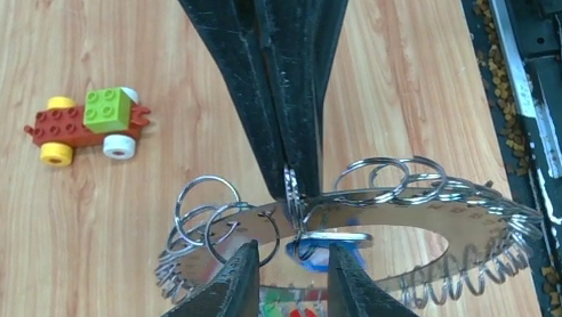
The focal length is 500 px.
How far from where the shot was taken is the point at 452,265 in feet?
0.551

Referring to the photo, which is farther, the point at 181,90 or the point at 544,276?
the point at 181,90

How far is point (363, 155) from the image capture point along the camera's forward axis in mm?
410

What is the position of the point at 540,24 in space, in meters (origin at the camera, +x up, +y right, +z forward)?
(0.112, 0.218, 0.415)

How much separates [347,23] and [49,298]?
14.25 inches

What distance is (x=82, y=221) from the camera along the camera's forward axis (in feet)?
1.461

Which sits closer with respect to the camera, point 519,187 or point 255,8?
point 255,8

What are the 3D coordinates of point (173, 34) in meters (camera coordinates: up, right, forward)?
(0.122, -0.107, 0.505)

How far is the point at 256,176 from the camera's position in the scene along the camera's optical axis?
0.425m

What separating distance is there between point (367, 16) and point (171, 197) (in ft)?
0.797

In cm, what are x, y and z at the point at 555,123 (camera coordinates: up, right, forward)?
(2.8, 21.9, 38.7)

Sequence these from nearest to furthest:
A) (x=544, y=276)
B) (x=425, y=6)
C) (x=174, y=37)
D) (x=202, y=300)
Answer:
(x=202, y=300) → (x=544, y=276) → (x=425, y=6) → (x=174, y=37)

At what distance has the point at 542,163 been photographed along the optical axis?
1.239ft

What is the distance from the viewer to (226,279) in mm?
111

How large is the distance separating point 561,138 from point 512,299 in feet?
0.442

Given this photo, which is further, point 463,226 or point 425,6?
point 425,6

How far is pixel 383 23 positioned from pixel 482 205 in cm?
34.2

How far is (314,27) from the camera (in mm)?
111

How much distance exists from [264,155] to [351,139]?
0.991 feet

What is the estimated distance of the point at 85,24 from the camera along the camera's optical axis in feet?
1.766

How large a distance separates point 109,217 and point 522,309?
346mm

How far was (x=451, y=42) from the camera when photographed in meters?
0.435

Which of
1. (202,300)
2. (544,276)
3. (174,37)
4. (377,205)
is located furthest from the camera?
(174,37)
